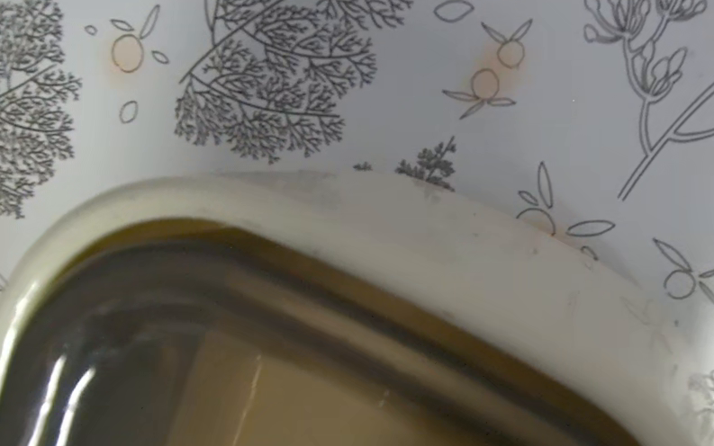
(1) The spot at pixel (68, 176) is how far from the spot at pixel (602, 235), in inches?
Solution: About 5.8 inches.
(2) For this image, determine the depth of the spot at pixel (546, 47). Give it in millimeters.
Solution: About 137 millimeters.
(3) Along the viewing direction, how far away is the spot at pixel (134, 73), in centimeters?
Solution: About 18.7 centimeters.
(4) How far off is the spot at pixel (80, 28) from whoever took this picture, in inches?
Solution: About 7.6 inches.
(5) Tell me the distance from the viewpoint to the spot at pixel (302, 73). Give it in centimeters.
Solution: About 16.5 centimeters.
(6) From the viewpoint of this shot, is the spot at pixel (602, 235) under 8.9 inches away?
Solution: Yes.
